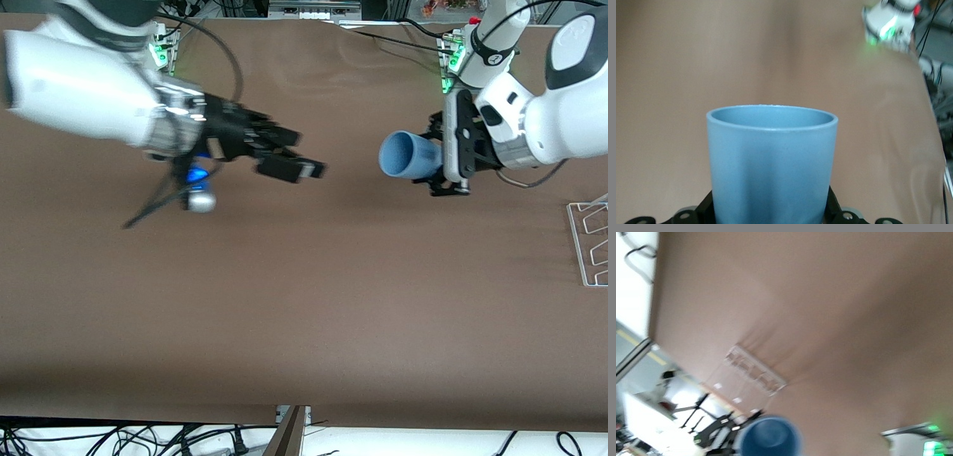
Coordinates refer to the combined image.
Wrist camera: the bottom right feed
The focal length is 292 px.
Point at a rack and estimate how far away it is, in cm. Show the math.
Pixel: (755, 370)
Endpoints: (719, 364), (768, 404)
Apparent size = √((768 − 719)² + (404 − 364)²) = 63 px
True size ≈ 25.4 cm
Depth = focal length × true size ÷ apparent size = 292 × 25.4 ÷ 63 = 117.7 cm
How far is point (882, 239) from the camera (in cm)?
53.3
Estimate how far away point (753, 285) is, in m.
0.775
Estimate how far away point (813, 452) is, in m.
1.457
